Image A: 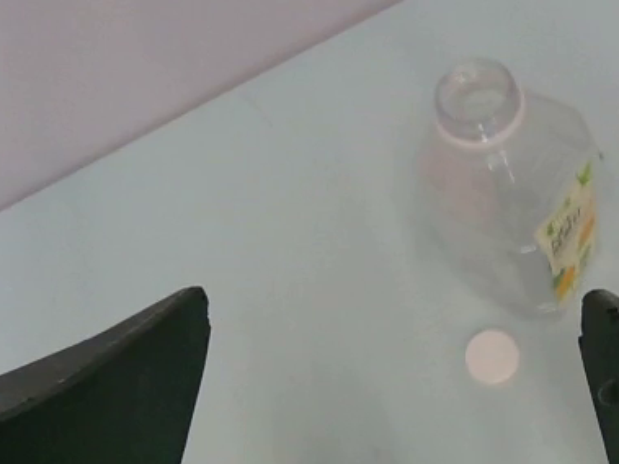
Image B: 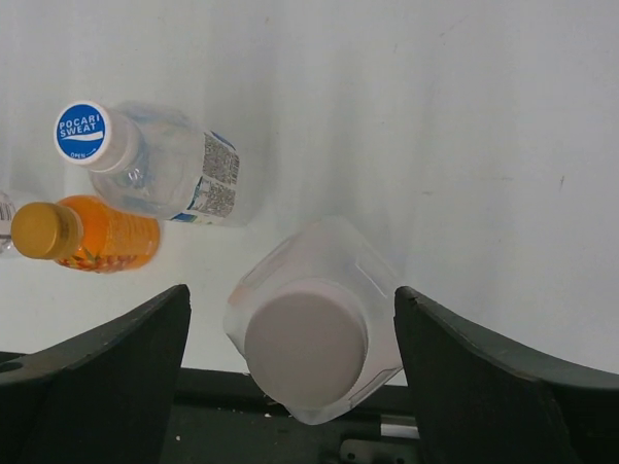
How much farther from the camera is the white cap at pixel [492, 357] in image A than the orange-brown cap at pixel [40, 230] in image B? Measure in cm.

17.6 cm

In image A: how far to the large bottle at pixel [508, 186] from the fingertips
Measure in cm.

approximately 16.4 cm

